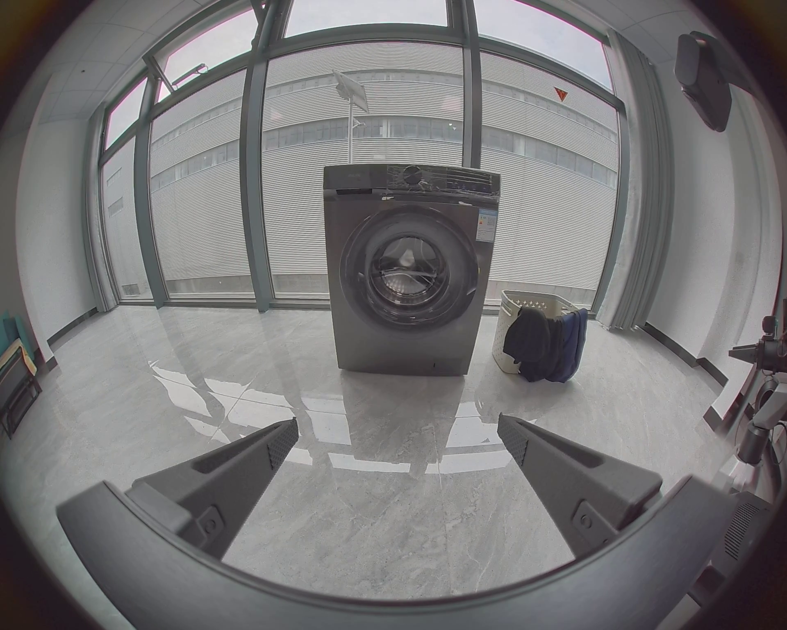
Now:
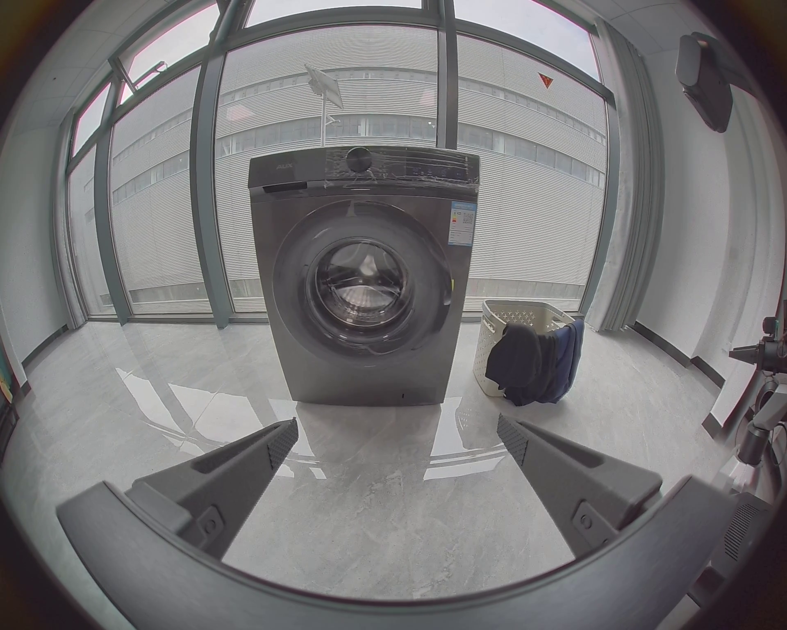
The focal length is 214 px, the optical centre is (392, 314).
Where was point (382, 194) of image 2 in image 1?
[428, 201]
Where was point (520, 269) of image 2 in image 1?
[536, 267]
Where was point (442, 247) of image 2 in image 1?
[471, 242]
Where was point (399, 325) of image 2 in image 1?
[434, 304]
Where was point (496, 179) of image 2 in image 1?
[516, 181]
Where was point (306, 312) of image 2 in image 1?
[363, 290]
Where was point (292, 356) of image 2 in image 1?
[345, 327]
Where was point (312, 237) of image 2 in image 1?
[373, 231]
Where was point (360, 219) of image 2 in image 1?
[411, 219]
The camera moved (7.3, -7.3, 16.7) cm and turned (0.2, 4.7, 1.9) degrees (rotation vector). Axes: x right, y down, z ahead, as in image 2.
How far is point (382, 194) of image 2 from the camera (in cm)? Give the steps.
Match in image 1: (428, 201)
Lens distortion: too large to triangulate
Depth by eye ≈ 45.6 cm
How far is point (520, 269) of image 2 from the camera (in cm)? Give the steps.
Match in image 1: (536, 267)
Lens distortion: too large to triangulate
Depth by eye ≈ 138.2 cm
